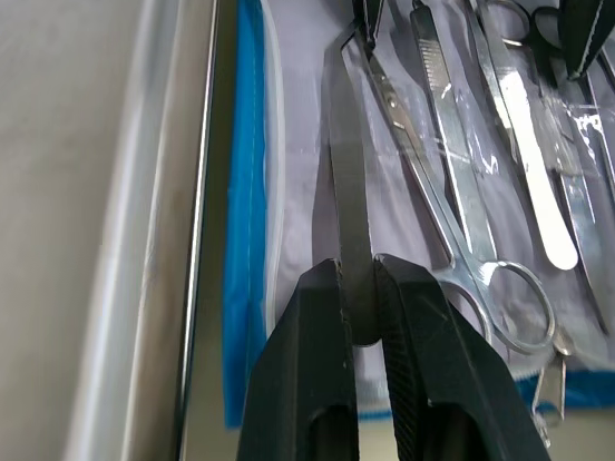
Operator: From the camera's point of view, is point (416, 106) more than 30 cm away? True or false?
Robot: false
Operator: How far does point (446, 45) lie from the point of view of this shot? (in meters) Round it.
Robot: 0.16 m
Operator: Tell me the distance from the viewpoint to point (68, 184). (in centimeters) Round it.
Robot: 14 cm
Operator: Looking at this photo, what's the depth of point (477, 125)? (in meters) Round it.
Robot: 0.15 m
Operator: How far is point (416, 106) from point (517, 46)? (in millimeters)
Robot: 58 mm
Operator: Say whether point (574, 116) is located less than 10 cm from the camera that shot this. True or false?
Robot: false
